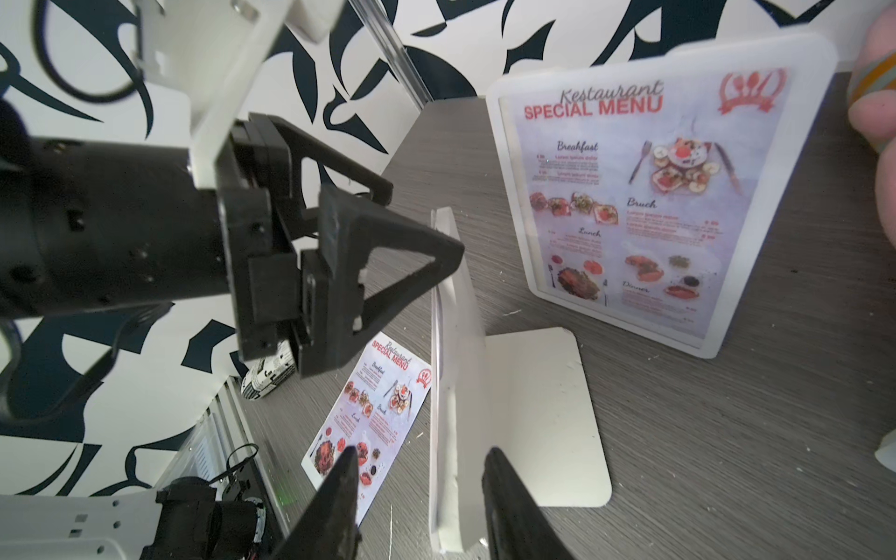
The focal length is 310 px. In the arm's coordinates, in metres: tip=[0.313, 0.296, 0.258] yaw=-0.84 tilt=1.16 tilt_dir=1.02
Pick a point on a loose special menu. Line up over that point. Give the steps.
Loose special menu: at (374, 421)
Where the gripper would land: (591, 499)
Gap right in the image: about -0.248 m
Gap up in the image: about 0.085 m
Image right, in the arm's axes = (cos(yaw), sin(yaw)) = (cos(-0.84), sin(-0.84)) = (0.667, -0.745)
Image up, in the arm's axes = (-sin(yaw), cos(yaw)) = (0.745, 0.667)
Move = gap right * image right + gap up * image up = -0.248 * (0.667, -0.745) + 0.085 * (0.745, 0.667) = (-0.102, 0.241) m
New position = tip + move = (0.313, 0.296) + (-0.102, 0.241) = (0.211, 0.537) m
Length of the move = sqrt((-0.102)^2 + 0.241^2) = 0.262 m
Lined up before the move (within 0.02 m)? 0.262 >= 0.02, so no
